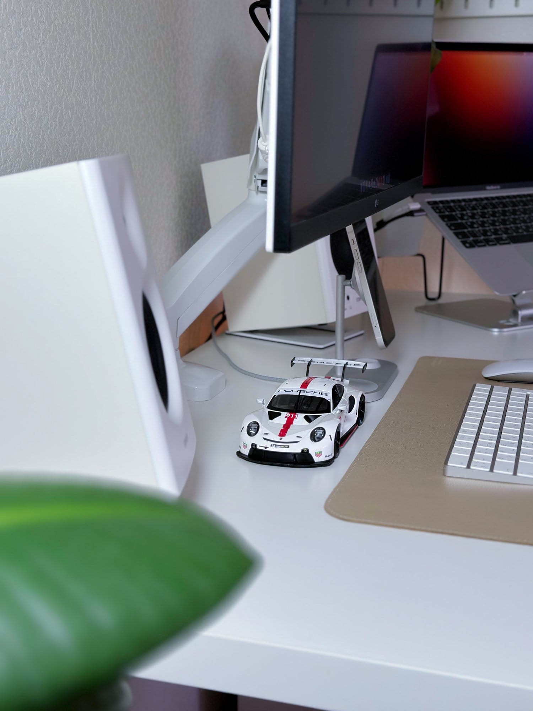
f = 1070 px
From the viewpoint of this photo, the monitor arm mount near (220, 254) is 119.6 centimetres away.
